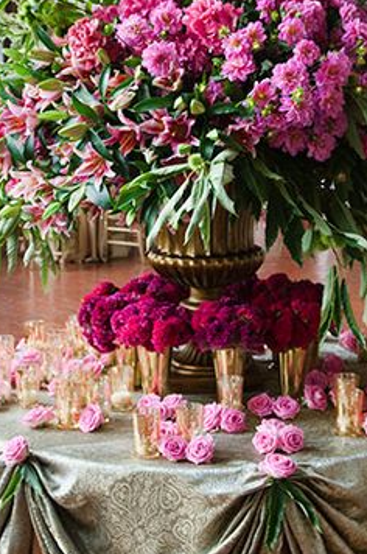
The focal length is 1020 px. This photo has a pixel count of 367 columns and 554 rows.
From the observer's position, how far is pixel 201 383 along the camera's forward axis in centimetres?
286

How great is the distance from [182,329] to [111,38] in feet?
2.52

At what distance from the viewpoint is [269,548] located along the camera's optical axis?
2327 millimetres

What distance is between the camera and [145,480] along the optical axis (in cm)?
239

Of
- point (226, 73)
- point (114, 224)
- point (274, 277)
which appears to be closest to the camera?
point (226, 73)

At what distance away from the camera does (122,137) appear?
238 centimetres

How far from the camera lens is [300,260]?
2.40m

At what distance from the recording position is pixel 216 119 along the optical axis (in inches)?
92.7

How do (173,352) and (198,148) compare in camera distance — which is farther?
(173,352)

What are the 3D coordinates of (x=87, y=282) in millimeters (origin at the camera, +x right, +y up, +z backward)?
(-880, -48, -9396)

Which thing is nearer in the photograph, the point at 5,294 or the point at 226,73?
the point at 226,73

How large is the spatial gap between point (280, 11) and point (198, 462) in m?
1.08

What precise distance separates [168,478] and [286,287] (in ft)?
2.09

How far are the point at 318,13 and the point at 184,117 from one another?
0.40m

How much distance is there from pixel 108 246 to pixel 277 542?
8.42 m

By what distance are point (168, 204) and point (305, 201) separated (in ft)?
1.13

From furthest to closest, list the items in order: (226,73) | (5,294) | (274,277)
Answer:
(5,294), (274,277), (226,73)

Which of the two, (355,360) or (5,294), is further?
(5,294)

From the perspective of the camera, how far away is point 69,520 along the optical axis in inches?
96.4

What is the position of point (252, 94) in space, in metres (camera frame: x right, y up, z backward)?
(0.15, 0.41, -2.26)

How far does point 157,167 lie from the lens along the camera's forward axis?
2435 millimetres

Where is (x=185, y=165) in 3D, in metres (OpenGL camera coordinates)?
(0.01, 0.25, -2.26)

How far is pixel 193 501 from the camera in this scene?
2366 mm
